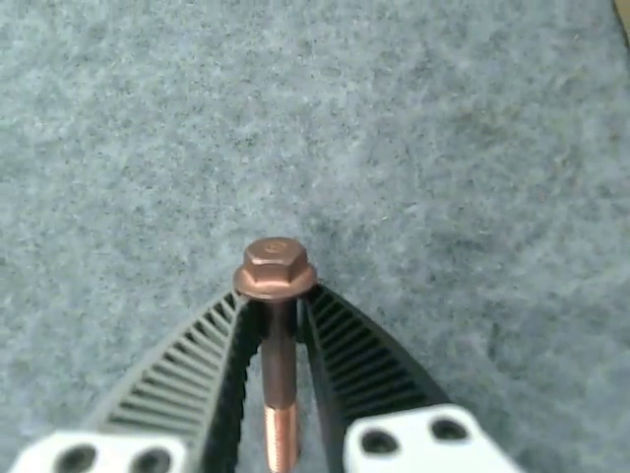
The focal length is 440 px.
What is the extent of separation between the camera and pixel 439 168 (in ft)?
0.535

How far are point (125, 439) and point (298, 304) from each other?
57 millimetres

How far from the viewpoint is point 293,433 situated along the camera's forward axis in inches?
5.40

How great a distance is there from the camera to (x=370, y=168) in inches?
6.49

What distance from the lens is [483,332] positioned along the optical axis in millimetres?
150

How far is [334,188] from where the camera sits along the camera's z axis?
16.5 centimetres

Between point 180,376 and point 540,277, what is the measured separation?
0.123m

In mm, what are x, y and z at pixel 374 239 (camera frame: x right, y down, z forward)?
(22, 0, 159)

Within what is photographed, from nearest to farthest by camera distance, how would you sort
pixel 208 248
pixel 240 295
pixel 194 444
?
pixel 194 444 → pixel 240 295 → pixel 208 248

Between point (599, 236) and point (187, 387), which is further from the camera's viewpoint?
point (599, 236)

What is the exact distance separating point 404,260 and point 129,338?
0.332 ft

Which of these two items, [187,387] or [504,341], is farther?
[504,341]

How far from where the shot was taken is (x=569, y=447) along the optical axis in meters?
0.142

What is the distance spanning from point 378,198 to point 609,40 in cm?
10.8

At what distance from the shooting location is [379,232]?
16.0 centimetres

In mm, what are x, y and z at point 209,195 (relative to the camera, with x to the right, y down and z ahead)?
(-39, -17, 168)

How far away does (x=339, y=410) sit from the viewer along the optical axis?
0.085 meters
